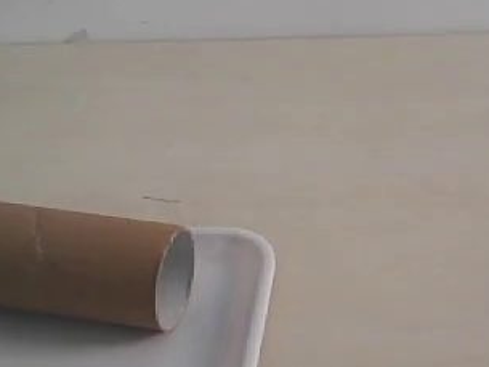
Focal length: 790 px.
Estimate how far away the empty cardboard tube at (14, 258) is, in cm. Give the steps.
Physical size ≈ 4.9 cm
Edges: (8, 309), (21, 205)
Apparent size = √((21 - 8)² + (309 - 205)²) = 105 px
Distance from the camera = focal length · physical size / apparent size = 790 · 4.9 / 105 = 36.9 cm
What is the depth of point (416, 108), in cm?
55.7
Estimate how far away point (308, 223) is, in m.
0.448
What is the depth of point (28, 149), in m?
0.526
